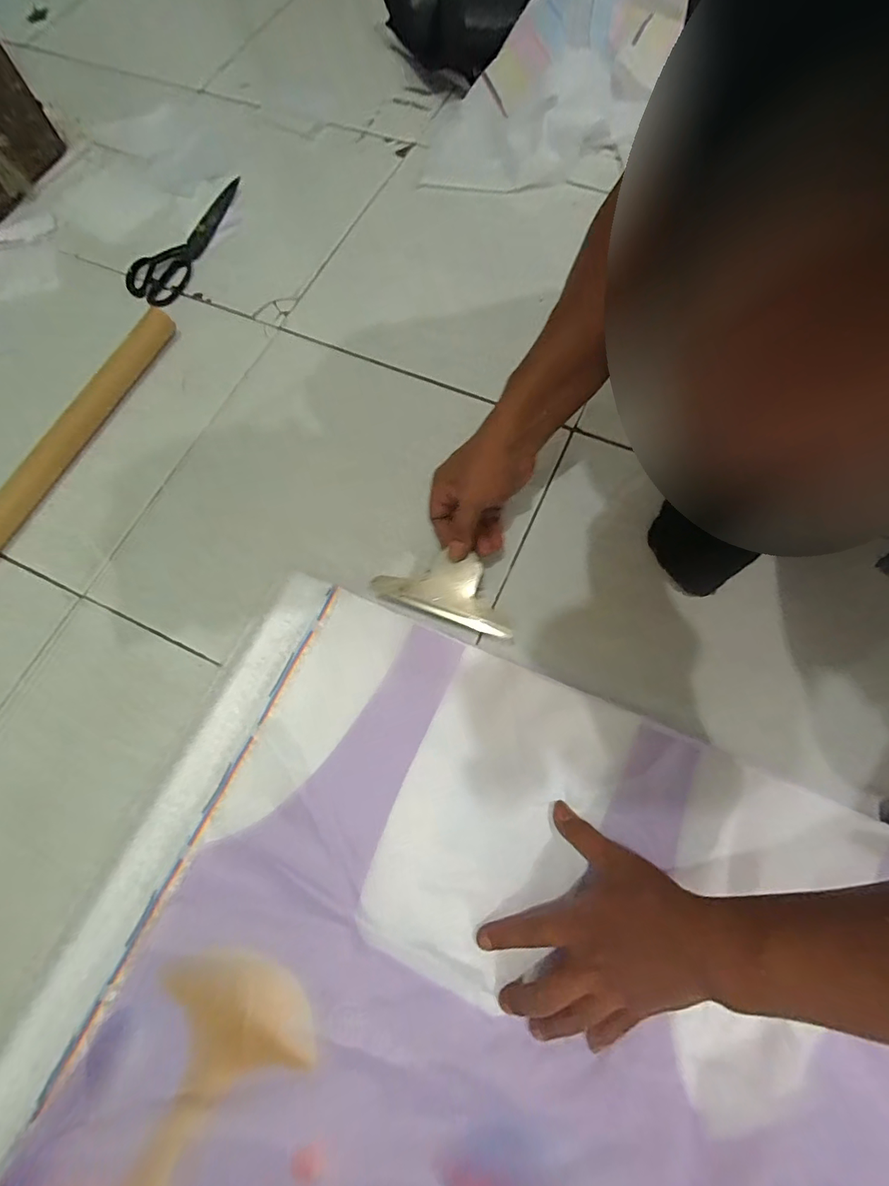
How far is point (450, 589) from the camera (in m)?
0.439
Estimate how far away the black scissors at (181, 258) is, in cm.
63.9
